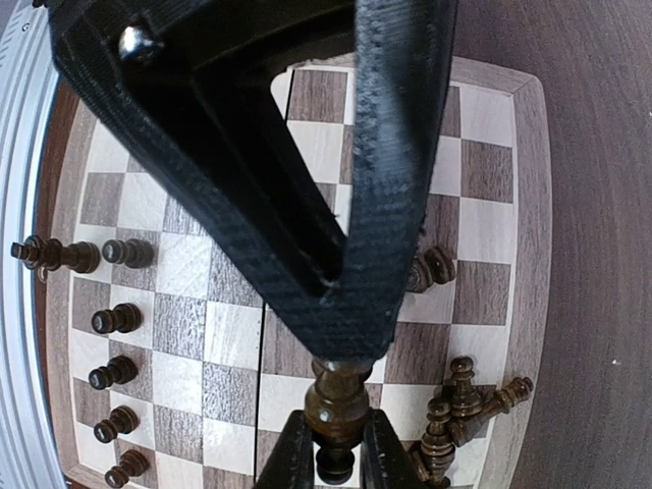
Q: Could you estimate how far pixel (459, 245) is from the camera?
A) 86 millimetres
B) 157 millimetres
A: B
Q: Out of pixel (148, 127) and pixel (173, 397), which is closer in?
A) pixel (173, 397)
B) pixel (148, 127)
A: B
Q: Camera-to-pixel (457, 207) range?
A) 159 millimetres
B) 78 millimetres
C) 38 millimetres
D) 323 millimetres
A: A
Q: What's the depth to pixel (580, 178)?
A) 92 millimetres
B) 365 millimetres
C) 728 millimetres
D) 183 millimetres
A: D
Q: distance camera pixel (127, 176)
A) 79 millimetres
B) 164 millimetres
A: B
